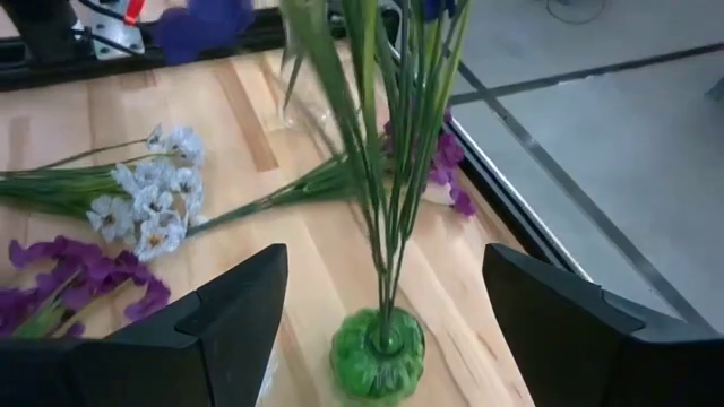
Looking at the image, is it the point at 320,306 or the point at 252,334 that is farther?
the point at 320,306

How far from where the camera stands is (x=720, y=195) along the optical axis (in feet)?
5.54

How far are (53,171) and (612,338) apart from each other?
420 mm

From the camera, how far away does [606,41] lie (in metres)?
2.43

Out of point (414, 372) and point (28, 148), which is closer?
point (414, 372)

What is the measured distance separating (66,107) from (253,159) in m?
0.22

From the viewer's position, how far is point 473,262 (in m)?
0.34

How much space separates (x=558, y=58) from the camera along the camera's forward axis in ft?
7.33

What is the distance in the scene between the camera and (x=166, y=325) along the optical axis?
2.38 inches

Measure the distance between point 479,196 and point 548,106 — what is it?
1.84 m

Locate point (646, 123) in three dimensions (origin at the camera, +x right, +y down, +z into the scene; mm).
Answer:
(1539, -411, 1946)

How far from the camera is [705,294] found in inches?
53.88

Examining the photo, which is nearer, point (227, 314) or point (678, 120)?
point (227, 314)

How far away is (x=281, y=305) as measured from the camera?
0.325 ft

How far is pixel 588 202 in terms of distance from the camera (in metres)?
1.57

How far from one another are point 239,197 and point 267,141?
78 mm

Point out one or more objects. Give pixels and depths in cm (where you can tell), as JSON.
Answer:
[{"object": "vase", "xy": [378, 356], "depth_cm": 22.0}, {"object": "stems", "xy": [395, 187]}]

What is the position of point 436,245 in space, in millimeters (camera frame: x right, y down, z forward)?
(72, 43, 348)
